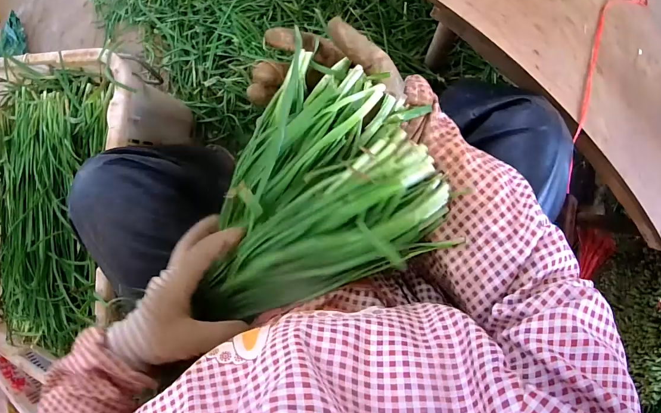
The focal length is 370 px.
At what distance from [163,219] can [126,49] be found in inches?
28.37

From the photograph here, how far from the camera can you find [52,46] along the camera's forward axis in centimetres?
84.5

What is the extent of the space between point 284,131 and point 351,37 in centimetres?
9.7

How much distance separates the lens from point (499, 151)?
38.1cm

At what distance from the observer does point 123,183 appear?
376mm

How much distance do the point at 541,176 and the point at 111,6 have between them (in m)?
1.127

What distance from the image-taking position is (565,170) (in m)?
0.345

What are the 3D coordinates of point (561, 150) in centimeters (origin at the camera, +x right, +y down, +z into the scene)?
(25.5, -5.4, 33.6)

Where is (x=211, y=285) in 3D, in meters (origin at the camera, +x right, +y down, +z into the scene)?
(-0.110, 0.076, 0.327)

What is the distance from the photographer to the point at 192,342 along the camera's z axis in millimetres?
279

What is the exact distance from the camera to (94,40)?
82.3 cm

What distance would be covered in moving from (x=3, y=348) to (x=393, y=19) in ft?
3.709

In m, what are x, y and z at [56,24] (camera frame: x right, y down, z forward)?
(-0.881, -0.604, 0.843)

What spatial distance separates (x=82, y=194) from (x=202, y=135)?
49.4 centimetres

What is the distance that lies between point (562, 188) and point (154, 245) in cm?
47.2

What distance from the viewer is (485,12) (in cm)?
37.2

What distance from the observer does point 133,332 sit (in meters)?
0.265

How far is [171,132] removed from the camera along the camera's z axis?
0.724 meters
